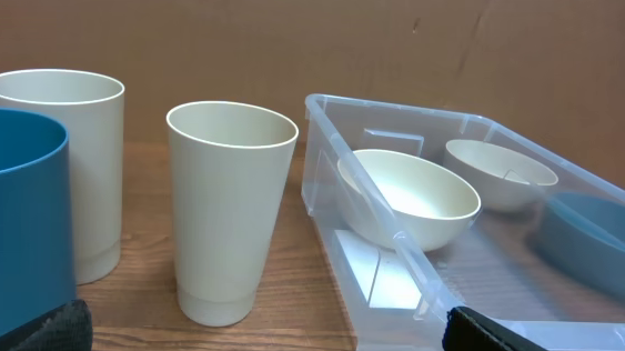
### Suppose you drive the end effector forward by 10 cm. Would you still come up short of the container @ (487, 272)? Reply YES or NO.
YES

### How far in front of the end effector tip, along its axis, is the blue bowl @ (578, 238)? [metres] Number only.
0.243

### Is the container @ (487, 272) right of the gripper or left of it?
right

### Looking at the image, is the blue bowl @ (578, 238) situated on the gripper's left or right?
right

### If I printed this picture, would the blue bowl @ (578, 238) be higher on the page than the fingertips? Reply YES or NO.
YES

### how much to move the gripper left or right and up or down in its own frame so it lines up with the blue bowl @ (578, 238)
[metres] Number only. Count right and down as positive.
(0.322, 0.136)

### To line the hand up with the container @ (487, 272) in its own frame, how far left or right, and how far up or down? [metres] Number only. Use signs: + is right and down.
(0.252, 0.196)

